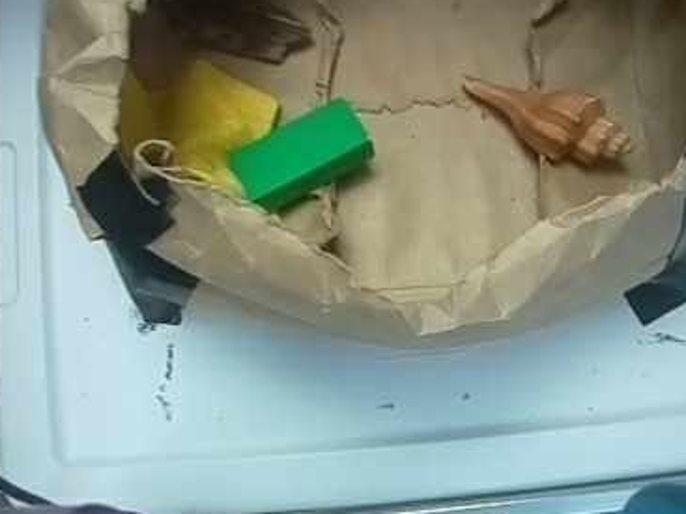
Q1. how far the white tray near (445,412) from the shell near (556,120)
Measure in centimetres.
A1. 14.1

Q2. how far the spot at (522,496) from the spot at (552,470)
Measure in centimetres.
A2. 1.9

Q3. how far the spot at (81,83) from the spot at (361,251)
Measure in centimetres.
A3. 14.4

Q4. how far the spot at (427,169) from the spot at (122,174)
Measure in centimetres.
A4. 16.2

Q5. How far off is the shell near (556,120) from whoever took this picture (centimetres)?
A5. 27.7

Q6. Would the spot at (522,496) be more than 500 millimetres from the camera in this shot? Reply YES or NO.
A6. NO

